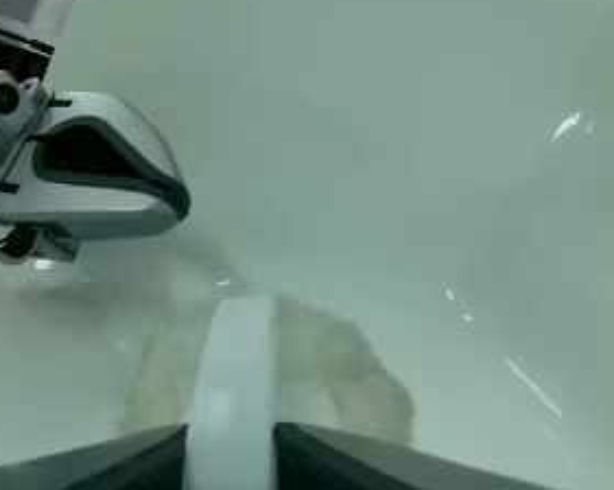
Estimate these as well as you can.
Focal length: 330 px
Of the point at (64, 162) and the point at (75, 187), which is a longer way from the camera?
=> It would be the point at (64, 162).
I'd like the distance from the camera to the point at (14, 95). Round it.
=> The camera is 5 inches from the point at (14, 95).
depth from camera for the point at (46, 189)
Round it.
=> It's about 6 inches away.
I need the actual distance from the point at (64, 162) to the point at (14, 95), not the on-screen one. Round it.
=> Around 2 inches.
